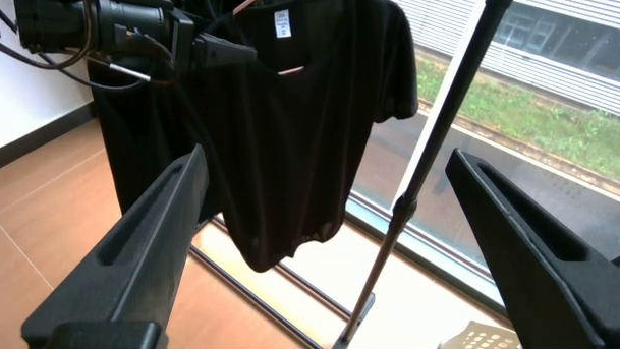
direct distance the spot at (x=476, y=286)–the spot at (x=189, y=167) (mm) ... 1321
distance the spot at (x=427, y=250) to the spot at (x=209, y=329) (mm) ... 857
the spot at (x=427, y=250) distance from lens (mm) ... 1306
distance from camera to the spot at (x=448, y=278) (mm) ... 1243
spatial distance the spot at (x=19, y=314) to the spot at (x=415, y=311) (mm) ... 1322
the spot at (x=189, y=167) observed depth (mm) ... 121
